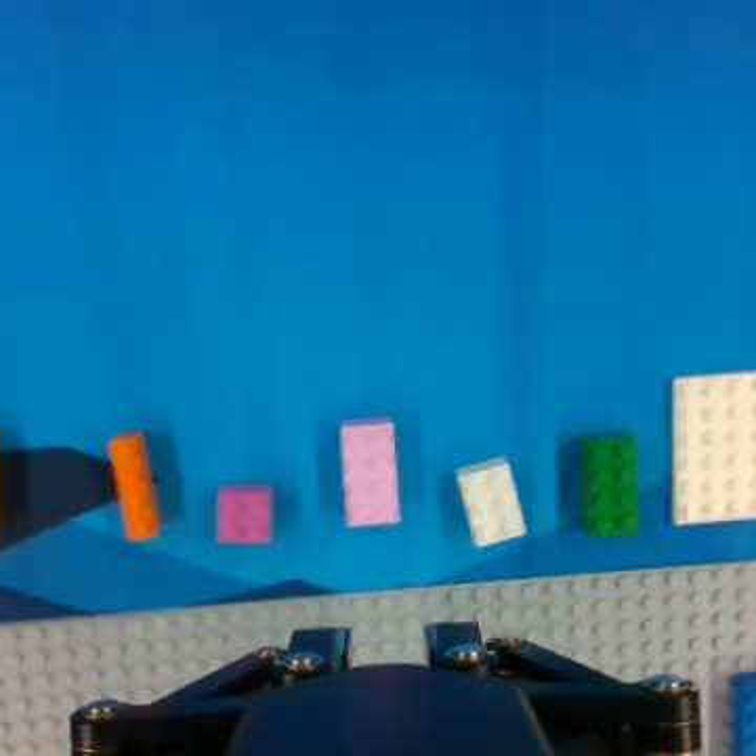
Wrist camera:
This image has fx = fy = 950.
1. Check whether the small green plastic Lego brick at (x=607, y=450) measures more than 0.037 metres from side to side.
No.
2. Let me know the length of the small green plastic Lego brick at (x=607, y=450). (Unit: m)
0.032 metres.
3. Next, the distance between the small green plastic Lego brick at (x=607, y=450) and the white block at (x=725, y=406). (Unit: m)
0.041 metres.
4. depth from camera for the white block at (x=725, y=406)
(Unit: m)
0.301 metres.
